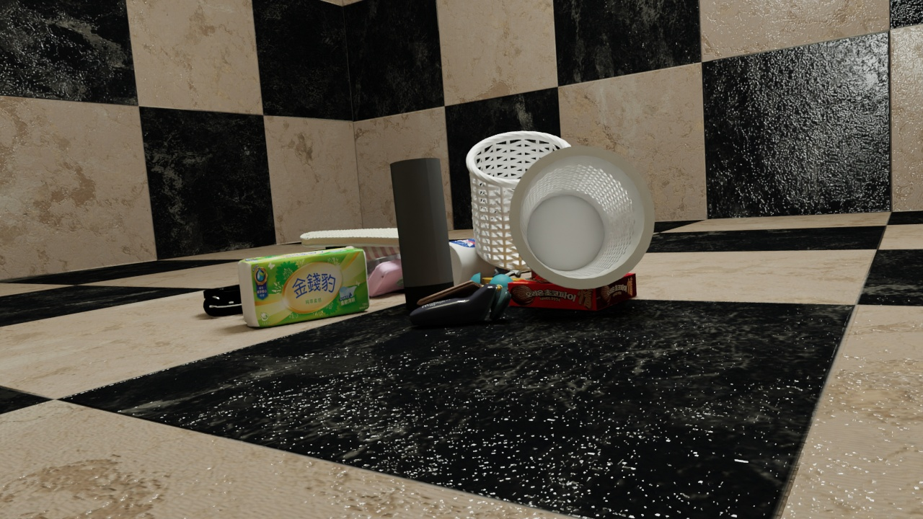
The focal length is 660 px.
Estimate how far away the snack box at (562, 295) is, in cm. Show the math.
Edge pixels: (511, 297), (636, 290)
Real size ≈ 19.6 cm
Size in pixels = sqrt((636 - 511)^2 + (297 - 290)^2) = 125 px
Distance from the camera = focal length * real size / size in pixels = 660 * 19.6 / 125 = 103.5 cm
